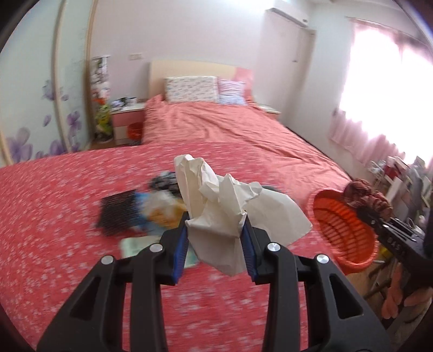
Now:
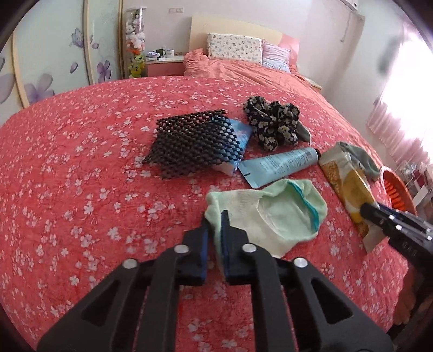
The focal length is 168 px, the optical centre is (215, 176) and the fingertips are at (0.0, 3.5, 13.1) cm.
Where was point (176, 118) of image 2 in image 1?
[111, 198]
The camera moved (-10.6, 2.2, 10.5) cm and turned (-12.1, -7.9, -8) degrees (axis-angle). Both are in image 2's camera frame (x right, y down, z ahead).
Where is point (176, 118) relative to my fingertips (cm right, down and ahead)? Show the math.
Match in image 1: (111, 198)
Lens distortion: too large to triangulate
Estimated depth: about 17.5 cm
Right of the camera: about -4.3 cm
Down from the camera: about -6.5 cm
From the fingertips = (right, down, depth) - fingertips = (-4.3, -6.5, 17.5) - (0.0, 3.5, 13.1) = (-4.3, -10.0, 4.4) cm
Between the fingers? no
